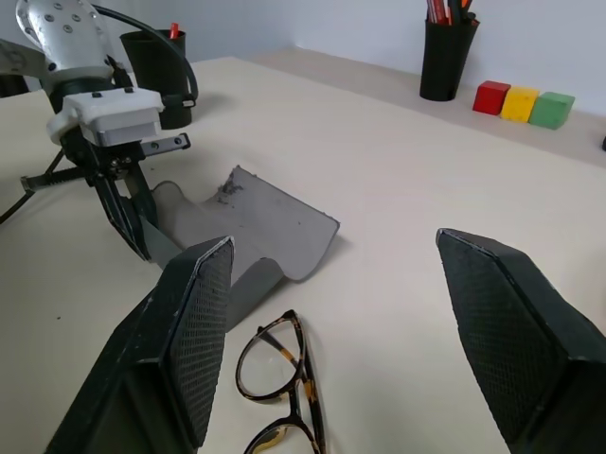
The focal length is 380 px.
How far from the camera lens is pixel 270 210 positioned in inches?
13.13

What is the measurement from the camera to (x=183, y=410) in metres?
0.064

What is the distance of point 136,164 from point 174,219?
5.7 centimetres

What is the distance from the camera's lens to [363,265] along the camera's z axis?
294mm

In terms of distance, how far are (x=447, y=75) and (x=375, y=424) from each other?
0.589m

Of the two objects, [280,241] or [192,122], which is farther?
[192,122]

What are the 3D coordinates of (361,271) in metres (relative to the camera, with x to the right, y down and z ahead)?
(0.047, 0.036, 0.288)

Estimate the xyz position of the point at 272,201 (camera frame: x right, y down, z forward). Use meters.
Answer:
(-0.025, -0.021, 0.338)

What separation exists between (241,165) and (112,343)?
383 mm

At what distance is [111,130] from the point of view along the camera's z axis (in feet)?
0.814

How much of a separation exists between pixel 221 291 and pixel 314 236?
223 mm

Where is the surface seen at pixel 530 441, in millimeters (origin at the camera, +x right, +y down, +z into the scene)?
(40, 38, 65)

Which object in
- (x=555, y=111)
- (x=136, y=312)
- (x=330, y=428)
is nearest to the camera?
(x=136, y=312)

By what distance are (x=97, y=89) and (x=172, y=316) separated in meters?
0.293

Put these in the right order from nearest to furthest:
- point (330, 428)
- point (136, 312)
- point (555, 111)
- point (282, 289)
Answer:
point (136, 312) < point (330, 428) < point (282, 289) < point (555, 111)

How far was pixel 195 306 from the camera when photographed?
0.071m

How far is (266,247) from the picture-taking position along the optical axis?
314mm

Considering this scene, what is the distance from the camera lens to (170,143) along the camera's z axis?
0.344m

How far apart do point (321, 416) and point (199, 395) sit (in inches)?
5.84

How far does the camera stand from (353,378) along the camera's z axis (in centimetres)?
21.7

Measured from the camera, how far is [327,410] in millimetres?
202

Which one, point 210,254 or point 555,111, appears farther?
point 555,111

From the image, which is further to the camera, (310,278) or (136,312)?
(310,278)
